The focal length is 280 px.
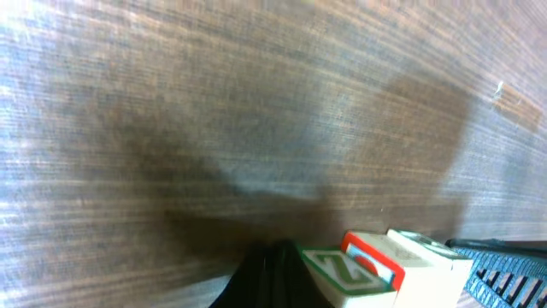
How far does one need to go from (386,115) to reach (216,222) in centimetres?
8.1

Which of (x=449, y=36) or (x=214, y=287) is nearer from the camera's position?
(x=214, y=287)

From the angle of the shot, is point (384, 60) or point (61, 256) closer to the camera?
point (61, 256)

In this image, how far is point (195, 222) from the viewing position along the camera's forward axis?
0.274 ft

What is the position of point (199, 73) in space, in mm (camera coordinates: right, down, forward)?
(-20, -22, 73)

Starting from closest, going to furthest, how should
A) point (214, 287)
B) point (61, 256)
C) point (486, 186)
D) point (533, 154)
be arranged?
point (61, 256)
point (214, 287)
point (486, 186)
point (533, 154)

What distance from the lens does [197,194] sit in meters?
0.082

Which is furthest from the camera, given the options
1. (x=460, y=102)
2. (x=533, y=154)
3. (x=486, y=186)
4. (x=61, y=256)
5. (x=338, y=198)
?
(x=533, y=154)

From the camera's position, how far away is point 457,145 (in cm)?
15.5

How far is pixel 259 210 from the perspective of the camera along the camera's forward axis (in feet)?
0.311

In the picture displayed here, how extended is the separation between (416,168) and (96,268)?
13.7 centimetres

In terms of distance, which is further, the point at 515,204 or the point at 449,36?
the point at 515,204

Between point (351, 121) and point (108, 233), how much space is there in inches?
3.44

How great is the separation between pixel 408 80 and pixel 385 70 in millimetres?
17

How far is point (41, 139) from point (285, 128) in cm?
6.4

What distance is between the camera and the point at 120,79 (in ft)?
0.212

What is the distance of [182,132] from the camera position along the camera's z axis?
7.5cm

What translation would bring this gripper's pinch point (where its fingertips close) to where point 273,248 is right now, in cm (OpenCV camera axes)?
(0.1, 0.0, 0.4)

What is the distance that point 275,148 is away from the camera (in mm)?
92

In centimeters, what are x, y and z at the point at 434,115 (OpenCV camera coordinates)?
(7.9, -1.9, 13.6)

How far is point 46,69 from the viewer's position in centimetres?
5.7

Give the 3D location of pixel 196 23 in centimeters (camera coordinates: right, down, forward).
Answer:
(-2.0, -3.3, 7.0)

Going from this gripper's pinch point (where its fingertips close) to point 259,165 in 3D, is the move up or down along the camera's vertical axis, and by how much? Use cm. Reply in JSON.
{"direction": "up", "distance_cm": 3.0}

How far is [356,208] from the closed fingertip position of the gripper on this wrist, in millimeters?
47

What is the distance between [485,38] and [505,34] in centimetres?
2.3

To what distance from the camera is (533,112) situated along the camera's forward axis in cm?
20.1

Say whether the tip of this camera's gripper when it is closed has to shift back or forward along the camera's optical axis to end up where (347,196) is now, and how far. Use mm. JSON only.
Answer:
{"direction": "forward", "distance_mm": 21}
